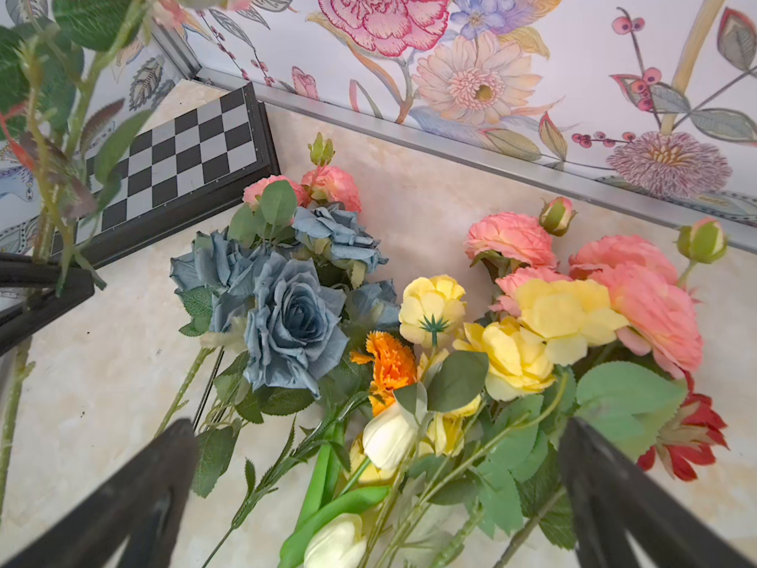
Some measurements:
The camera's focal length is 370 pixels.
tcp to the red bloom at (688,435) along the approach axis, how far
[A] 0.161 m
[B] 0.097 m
[B] 0.097 m
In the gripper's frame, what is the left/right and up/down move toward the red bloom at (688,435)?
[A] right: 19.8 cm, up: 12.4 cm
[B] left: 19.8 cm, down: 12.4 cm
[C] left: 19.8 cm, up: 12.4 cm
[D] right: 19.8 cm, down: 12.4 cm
[D] right: 19.8 cm, down: 12.4 cm
